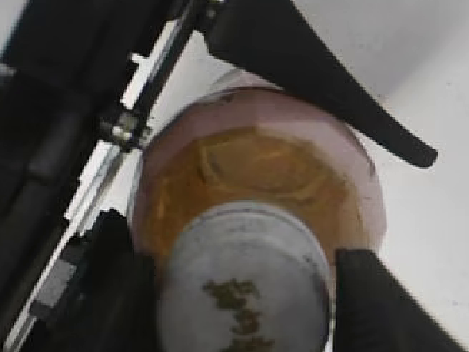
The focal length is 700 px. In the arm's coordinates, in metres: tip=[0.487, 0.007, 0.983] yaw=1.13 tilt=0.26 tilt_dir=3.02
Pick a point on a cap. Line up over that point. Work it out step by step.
Cap: pixel (242, 301)
Where the gripper would land: (248, 307)
Offset right in the image ≈ 0.000 m
Offset up in the image ≈ 0.005 m
Image right, in the arm's axes = (cos(yaw), sin(yaw)) = (cos(1.13), sin(1.13)) = (0.427, 0.904)
Image up, in the arm's axes = (-sin(yaw), cos(yaw)) = (-0.904, 0.427)
Move = offset right × image right + offset up × image up = 0.000 × (0.427, 0.904) + 0.005 × (-0.904, 0.427) = (-0.005, 0.002) m
Goal = tip + move = (0.487, 0.007) + (-0.005, 0.002) = (0.482, 0.009) m
Distance to move = √((-0.005)² + 0.002²) = 0.005 m
Already lined up (within 0.02 m)? 0.005 < 0.02, so yes
